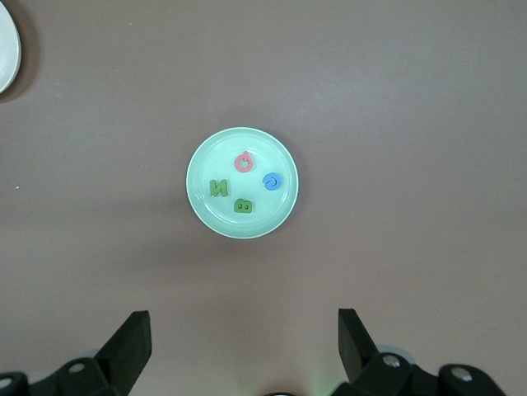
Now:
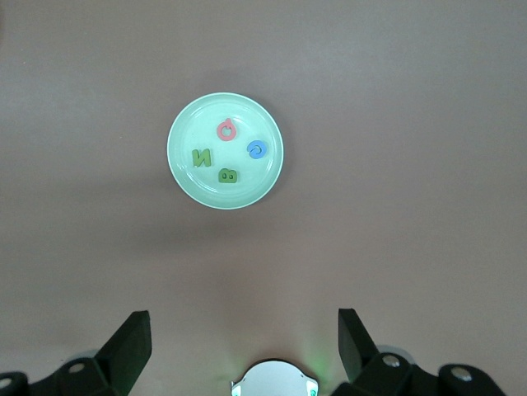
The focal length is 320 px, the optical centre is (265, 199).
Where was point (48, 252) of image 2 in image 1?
[63, 275]
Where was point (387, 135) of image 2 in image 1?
[398, 171]
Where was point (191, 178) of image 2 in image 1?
[208, 207]
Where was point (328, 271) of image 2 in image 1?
[339, 303]
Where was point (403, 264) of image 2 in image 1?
[414, 299]
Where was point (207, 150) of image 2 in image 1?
[225, 181]
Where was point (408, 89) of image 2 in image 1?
[418, 128]
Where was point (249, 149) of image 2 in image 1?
[265, 181]
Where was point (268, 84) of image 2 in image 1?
[285, 120]
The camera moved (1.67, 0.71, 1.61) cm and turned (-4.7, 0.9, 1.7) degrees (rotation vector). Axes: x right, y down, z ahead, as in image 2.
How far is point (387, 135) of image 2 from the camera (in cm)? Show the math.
In image 1: (398, 171)
Lens distortion: small
With the camera's turn undone = (398, 171) rotated by (4.7, -0.9, -1.7) degrees = (392, 141)
Disparity in y = 141 - 135 = 6 px, too small to triangulate
Depth by eye ~ 55.3 cm
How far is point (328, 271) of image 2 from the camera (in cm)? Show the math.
In image 1: (339, 303)
Lens distortion: small
With the camera's turn undone = (339, 303) rotated by (4.7, -0.9, -1.7) degrees = (335, 272)
Disparity in x = 335 - 328 = 7 px, too small to triangulate
Depth by eye ~ 62.1 cm
